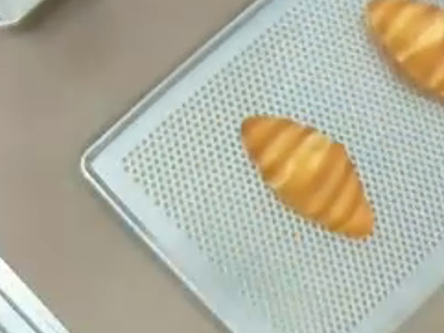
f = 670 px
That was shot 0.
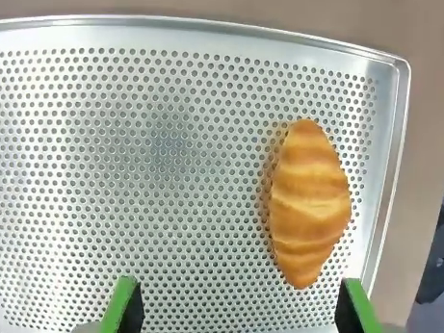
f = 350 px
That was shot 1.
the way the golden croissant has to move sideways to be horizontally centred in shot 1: left.
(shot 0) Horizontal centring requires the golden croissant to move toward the left.
